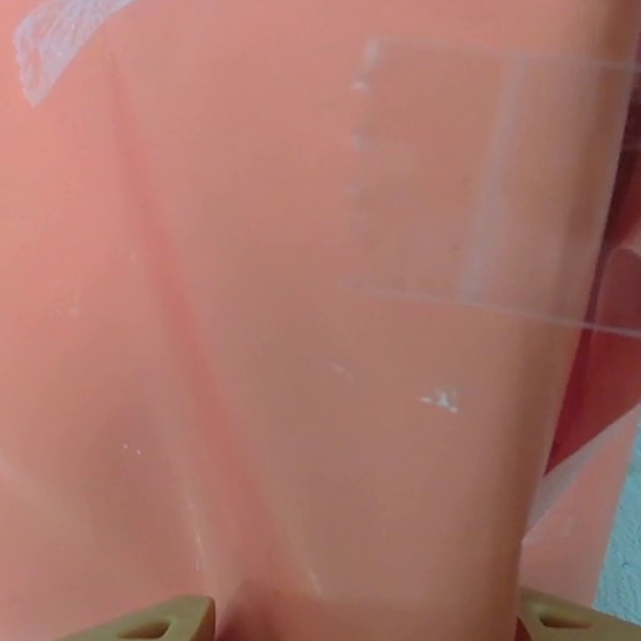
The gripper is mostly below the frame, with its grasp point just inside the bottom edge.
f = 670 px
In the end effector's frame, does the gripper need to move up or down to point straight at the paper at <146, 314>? up
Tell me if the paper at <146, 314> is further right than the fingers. no
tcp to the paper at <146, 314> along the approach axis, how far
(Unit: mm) 34
